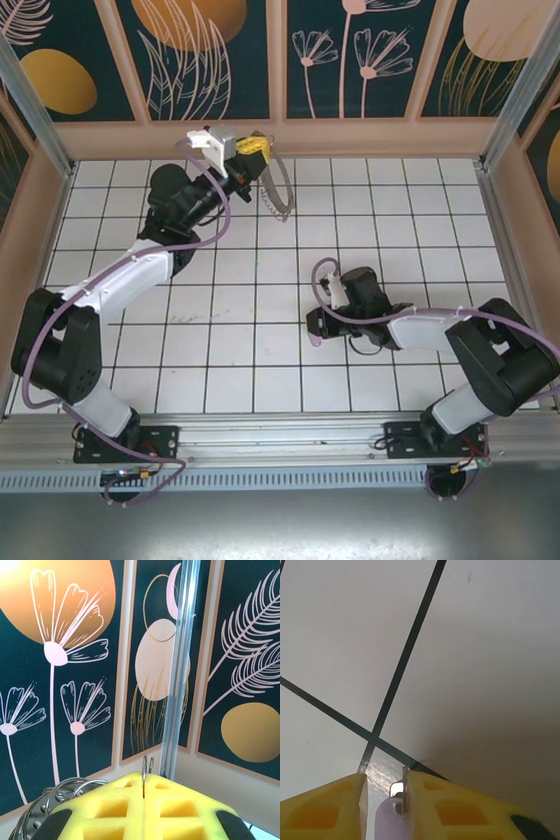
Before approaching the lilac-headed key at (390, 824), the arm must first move one millimetre to the right and twenty-four millimetres down.
